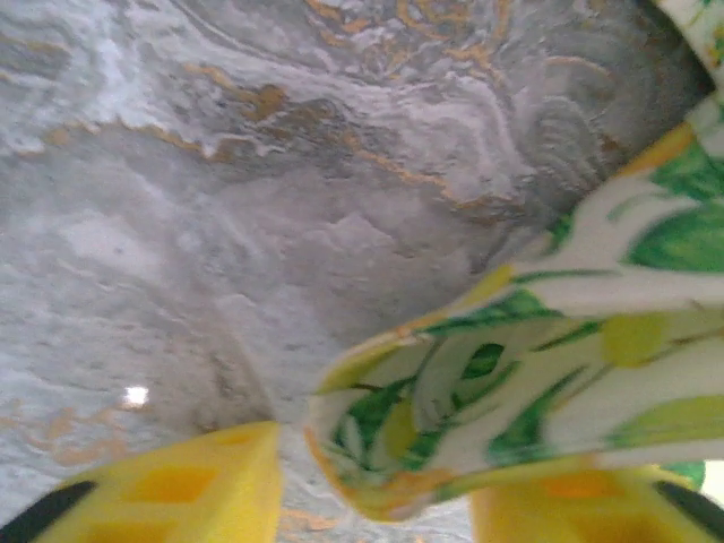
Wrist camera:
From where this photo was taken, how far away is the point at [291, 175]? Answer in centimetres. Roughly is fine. 8 centimetres.
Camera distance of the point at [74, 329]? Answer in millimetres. 78 millimetres.
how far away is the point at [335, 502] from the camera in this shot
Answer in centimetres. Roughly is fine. 10 centimetres.
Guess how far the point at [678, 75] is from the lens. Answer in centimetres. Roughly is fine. 9 centimetres.
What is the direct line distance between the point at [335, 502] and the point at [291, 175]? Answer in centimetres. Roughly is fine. 7 centimetres.
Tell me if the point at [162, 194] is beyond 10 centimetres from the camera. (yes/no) No.
